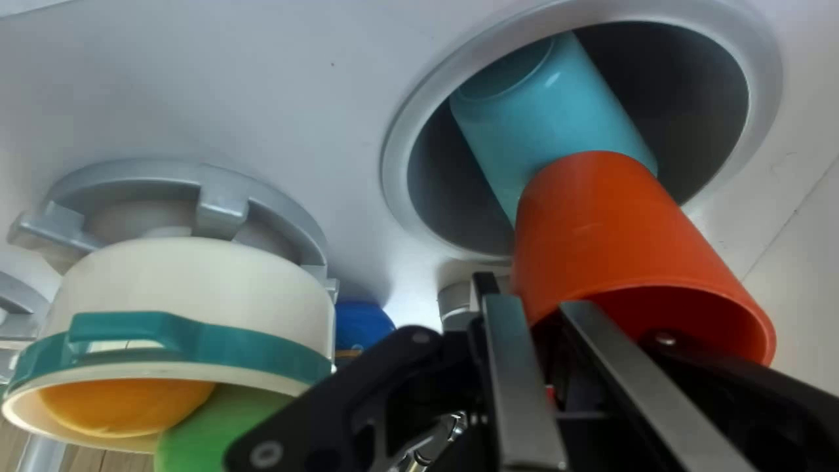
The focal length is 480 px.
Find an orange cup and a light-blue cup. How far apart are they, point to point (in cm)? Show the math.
Orange cup: pixel (613, 250), depth ≈ 14.2 cm
Light-blue cup: pixel (537, 110), depth ≈ 18.5 cm
Gap in the image plane ≈ 5.4 cm
Depth gap = 18.5 − 14.2 = 4.3 cm
Distance = √(gap in the image plane² + depth gap²) = √(5.4² + 4.3²) = 6.9 cm
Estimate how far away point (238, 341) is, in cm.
16.9
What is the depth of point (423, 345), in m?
0.11
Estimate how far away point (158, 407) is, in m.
0.18
